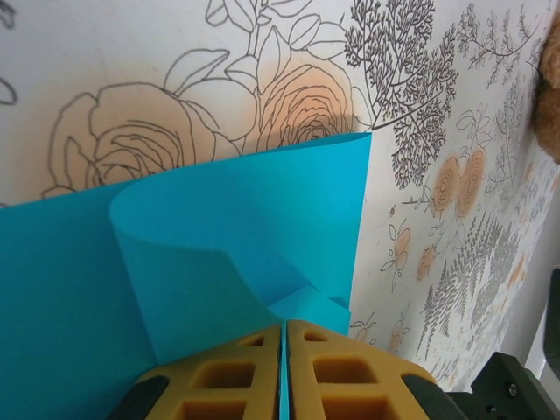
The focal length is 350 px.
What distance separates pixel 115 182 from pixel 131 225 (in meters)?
0.010

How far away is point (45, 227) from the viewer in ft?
0.161

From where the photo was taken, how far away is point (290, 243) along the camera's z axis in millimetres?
90

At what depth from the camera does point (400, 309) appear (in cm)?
16.3

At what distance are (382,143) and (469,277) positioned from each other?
7.72 inches

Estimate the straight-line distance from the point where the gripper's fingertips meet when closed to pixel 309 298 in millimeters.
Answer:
14

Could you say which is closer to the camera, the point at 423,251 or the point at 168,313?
the point at 168,313

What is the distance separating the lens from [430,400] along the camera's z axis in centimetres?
5.5

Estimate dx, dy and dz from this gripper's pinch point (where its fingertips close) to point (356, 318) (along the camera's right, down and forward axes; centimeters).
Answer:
(2.9, 0.6, 3.7)

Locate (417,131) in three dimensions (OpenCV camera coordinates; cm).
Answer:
(5.1, -2.8, 12.4)

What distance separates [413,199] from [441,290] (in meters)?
0.097

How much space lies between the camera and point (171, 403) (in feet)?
0.183

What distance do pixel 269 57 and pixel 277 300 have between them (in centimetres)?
6.1

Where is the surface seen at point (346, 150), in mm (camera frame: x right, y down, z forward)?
(18, -16, 89)

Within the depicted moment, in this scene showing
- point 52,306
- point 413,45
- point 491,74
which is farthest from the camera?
point 491,74

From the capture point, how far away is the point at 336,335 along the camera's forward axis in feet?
0.266

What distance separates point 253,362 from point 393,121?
3.27 inches

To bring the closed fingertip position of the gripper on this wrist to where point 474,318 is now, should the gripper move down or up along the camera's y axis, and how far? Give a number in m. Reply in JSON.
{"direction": "down", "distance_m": 0.066}

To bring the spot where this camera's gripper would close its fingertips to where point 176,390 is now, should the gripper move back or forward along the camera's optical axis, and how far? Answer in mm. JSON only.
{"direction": "back", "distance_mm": 34}

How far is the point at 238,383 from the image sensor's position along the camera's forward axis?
7.2 centimetres

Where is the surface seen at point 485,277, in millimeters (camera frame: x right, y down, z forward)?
(183, 59, 299)

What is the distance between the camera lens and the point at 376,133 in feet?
0.343

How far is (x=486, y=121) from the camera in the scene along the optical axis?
0.590ft

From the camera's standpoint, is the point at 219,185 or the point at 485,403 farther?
the point at 485,403

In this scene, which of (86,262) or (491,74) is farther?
(491,74)

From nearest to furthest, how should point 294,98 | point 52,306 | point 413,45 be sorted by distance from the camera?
point 52,306, point 294,98, point 413,45

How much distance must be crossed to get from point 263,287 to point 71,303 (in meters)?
0.045
